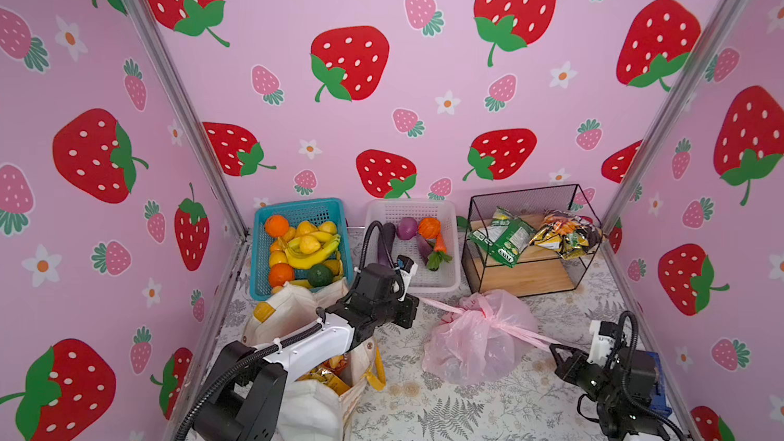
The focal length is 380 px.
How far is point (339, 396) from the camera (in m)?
0.68
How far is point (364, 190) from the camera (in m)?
1.17
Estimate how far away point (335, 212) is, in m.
1.18
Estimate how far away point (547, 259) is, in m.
0.96
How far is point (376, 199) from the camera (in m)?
1.20
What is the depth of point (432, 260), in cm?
108.6
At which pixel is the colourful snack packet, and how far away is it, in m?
(571, 235), 0.924 m
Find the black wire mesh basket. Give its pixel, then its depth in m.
(535, 241), 0.907 m
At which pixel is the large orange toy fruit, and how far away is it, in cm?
(281, 272), 106.2 cm
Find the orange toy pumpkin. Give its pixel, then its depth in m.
(429, 227), 1.163 m
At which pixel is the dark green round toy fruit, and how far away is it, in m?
(318, 275), 1.018 m
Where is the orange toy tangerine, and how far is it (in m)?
(277, 226), 1.142 m
